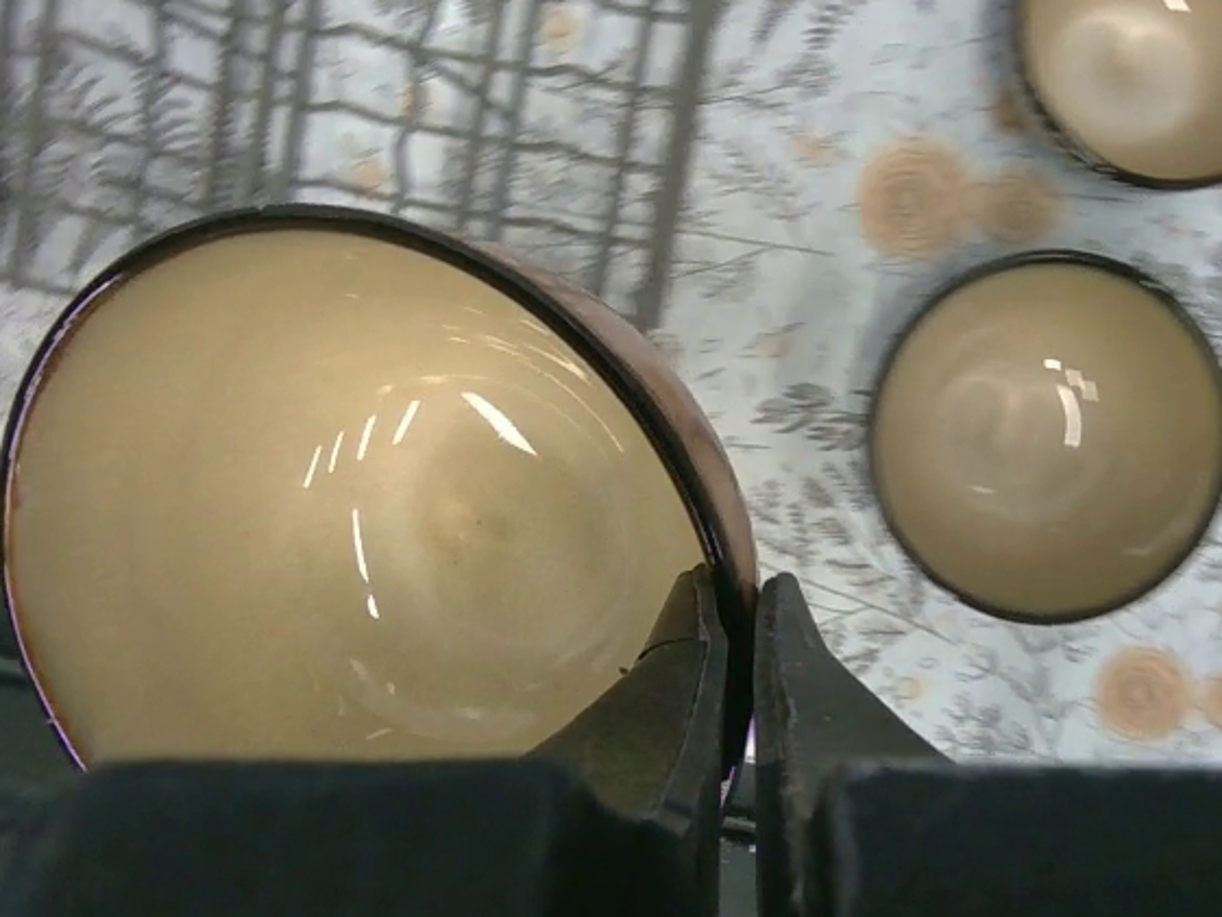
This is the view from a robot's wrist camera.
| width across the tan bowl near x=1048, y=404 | 4.7 inches |
